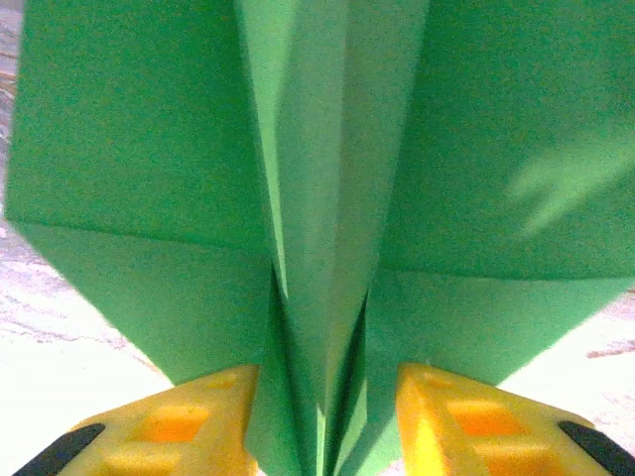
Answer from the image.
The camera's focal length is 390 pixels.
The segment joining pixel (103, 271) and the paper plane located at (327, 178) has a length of 54 millimeters.
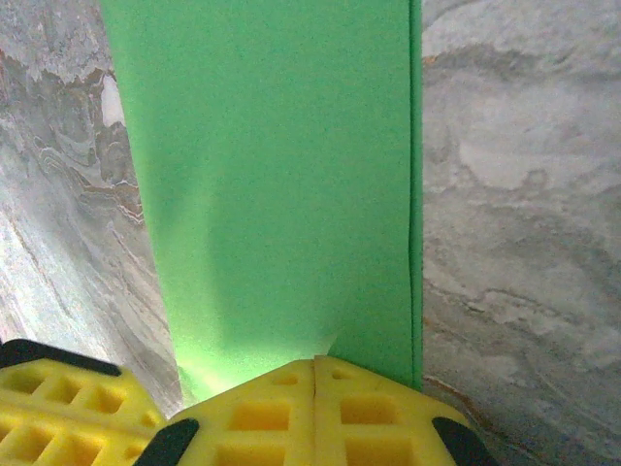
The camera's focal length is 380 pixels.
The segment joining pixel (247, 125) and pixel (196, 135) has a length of 22 millimeters.
